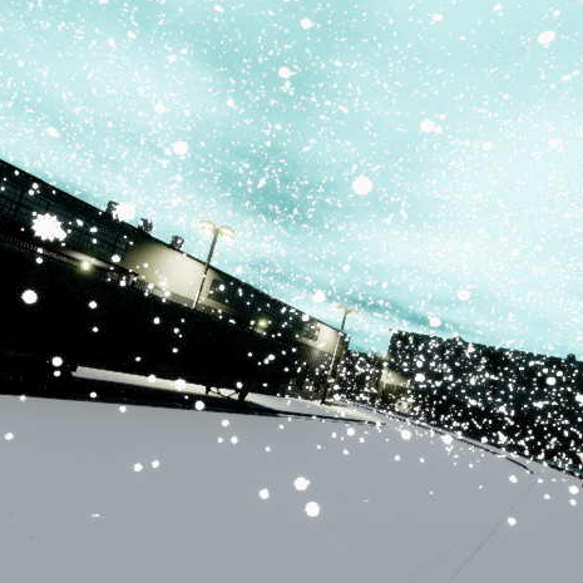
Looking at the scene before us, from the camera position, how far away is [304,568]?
18.0ft

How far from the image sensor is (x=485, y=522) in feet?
33.0

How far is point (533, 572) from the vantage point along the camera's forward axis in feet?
24.3

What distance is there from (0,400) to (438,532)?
1105 cm

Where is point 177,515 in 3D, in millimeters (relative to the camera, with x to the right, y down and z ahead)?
(-1809, 3562, 5957)

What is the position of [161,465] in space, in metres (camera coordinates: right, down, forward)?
(-2.78, 3.73, 8.08)

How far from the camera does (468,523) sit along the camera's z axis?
33.9 ft

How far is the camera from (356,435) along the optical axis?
74.9ft

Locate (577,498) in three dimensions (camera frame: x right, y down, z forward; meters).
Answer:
(14.45, 10.63, 20.54)

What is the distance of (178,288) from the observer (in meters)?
26.1

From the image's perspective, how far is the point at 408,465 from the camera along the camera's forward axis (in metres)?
17.3

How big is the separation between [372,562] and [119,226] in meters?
21.1

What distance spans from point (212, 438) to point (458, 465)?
1642 centimetres

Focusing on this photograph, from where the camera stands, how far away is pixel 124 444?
8.79 m

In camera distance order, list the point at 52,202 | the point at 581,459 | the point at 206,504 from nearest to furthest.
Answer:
the point at 206,504
the point at 52,202
the point at 581,459

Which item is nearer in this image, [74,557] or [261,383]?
[74,557]

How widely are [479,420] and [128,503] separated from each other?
2962 inches

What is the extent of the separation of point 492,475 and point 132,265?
77.2ft

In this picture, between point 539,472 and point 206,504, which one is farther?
point 539,472

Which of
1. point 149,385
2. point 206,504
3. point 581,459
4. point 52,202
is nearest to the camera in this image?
point 206,504

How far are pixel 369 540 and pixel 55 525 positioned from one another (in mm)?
5431

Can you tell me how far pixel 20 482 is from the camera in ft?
18.2

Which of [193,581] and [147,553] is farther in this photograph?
[147,553]
